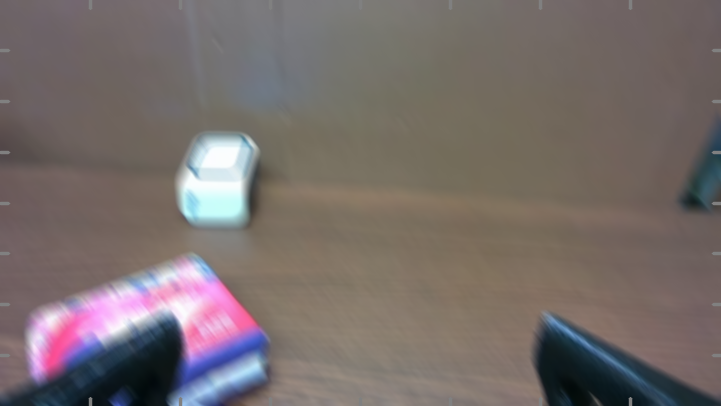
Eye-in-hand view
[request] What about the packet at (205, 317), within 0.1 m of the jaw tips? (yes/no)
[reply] no
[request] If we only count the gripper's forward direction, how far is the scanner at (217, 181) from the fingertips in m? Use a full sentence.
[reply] Along the tool axis, the scanner at (217, 181) sits beyond the tool tip by 0.383 m.
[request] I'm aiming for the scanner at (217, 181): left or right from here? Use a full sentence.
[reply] With respect to the fingers, the scanner at (217, 181) is located on the left.
